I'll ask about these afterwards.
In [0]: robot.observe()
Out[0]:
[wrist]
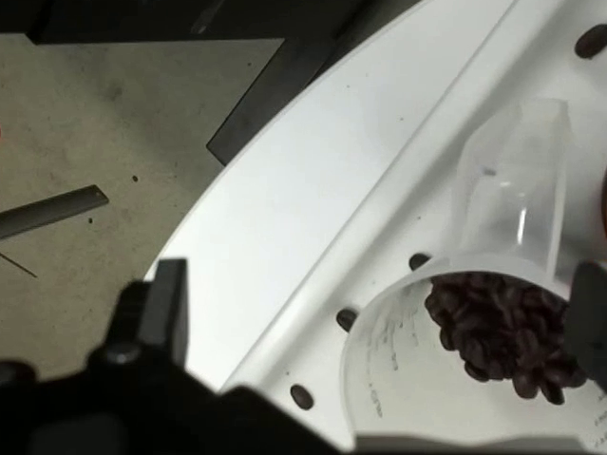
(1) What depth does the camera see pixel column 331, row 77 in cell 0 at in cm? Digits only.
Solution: 28.2
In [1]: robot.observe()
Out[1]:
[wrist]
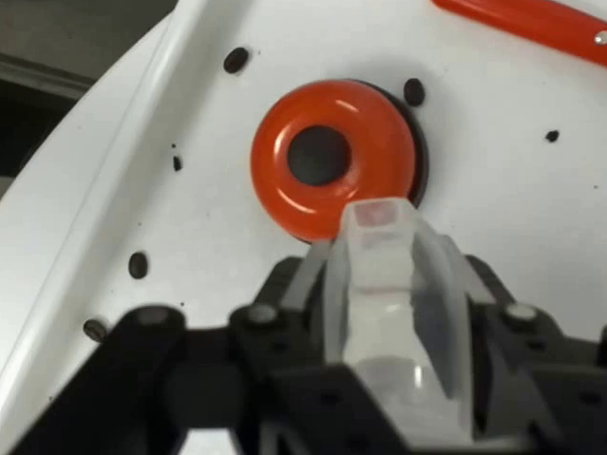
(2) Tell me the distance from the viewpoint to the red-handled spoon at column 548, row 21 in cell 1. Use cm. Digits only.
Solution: 26.4
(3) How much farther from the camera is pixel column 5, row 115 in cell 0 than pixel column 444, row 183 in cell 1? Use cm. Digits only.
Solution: 100.2
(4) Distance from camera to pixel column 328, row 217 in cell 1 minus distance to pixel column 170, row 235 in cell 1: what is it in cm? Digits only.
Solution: -5.6
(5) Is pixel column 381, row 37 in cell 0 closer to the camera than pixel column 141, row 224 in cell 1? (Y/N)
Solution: Y
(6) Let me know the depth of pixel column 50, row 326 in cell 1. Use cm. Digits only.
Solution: 31.0
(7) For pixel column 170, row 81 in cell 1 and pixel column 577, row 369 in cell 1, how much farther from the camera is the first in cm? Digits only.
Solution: 18.1
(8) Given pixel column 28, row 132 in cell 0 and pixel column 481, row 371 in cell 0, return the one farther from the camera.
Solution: pixel column 28, row 132 in cell 0
